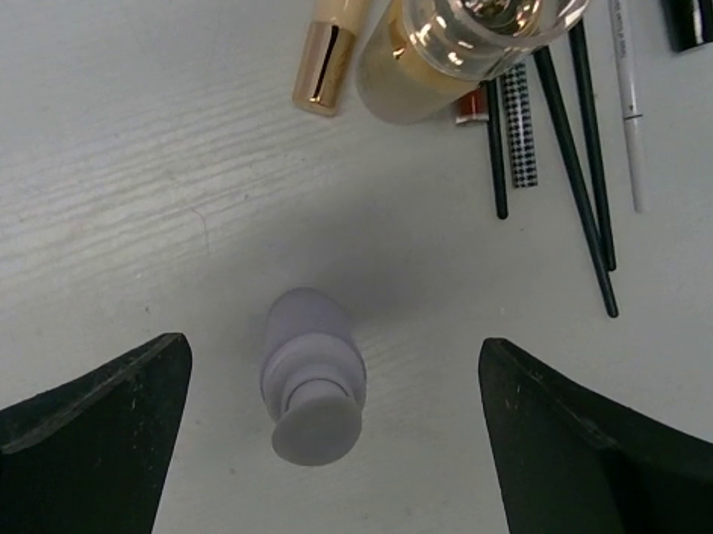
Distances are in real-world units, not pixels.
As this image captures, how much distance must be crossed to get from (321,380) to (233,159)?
114 millimetres

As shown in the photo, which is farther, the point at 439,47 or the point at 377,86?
the point at 377,86

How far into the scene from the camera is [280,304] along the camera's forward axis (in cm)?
22.5

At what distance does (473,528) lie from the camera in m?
0.254

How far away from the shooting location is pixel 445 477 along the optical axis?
25.0cm

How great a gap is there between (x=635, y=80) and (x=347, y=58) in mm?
119

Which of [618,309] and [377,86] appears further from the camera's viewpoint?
[618,309]

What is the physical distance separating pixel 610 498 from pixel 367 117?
182 millimetres

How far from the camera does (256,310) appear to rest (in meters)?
0.233

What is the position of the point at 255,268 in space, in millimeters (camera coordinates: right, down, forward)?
(-40, 1, 231)

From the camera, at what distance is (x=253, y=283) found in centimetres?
23.2

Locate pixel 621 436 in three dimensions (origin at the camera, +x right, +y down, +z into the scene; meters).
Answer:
(0.038, 0.024, 0.084)

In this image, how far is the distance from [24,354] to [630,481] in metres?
0.221

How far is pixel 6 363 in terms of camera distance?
8.74 inches

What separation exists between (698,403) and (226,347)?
21.0cm

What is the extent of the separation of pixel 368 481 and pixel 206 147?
150 millimetres

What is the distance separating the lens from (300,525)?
0.244 meters

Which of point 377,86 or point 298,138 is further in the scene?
point 298,138

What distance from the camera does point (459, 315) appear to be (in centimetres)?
24.4

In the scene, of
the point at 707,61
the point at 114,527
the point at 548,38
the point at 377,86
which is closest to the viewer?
the point at 114,527

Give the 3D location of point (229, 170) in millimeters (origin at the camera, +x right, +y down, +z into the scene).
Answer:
(-48, -37, 226)

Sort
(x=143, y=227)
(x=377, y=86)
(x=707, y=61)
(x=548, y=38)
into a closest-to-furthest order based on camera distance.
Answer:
(x=548, y=38) < (x=377, y=86) < (x=143, y=227) < (x=707, y=61)

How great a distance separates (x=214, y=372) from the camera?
0.764ft
